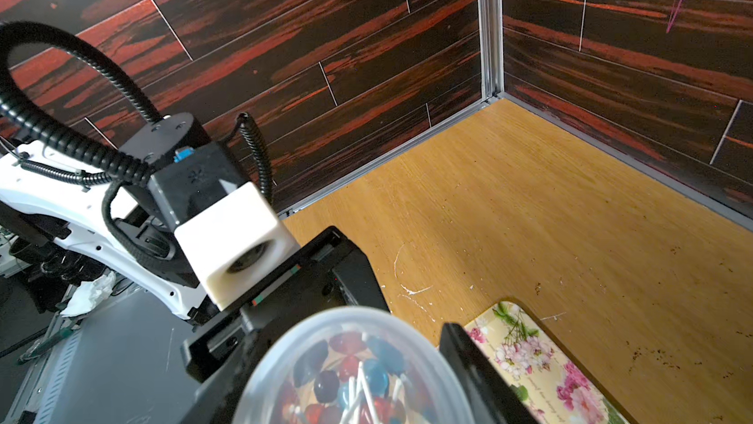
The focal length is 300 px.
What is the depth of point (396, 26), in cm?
67.8
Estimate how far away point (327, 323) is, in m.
0.084
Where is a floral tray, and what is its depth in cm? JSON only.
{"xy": [564, 401], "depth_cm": 35.5}
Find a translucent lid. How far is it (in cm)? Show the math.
Location: (396, 393)
Opposite edges: (252, 374), (454, 374)
Apparent size = 454 − 252 = 202 px
Actual size ≈ 5.1 cm
Distance = focal length × actual size ÷ apparent size = 300 × 5.1 ÷ 202 = 7.6 cm
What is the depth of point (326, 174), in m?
0.827
